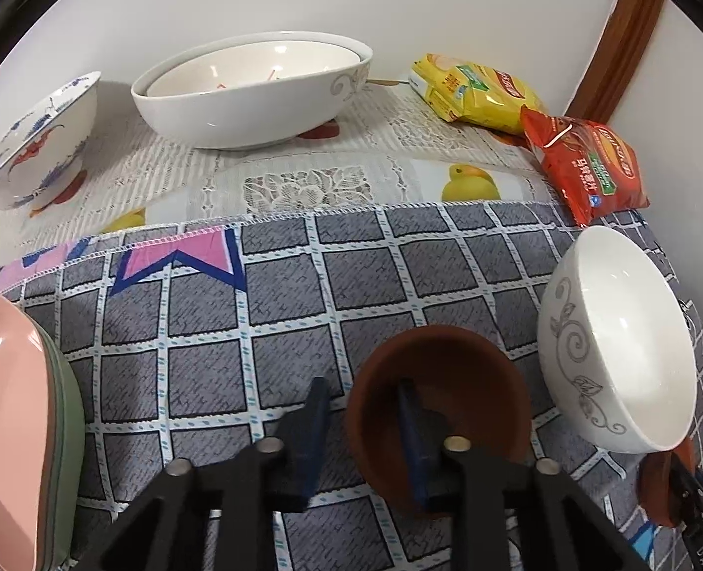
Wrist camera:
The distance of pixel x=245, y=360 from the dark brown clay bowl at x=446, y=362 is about 9 cm.
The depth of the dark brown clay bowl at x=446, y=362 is 12 cm.
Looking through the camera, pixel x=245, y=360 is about 13 cm away.
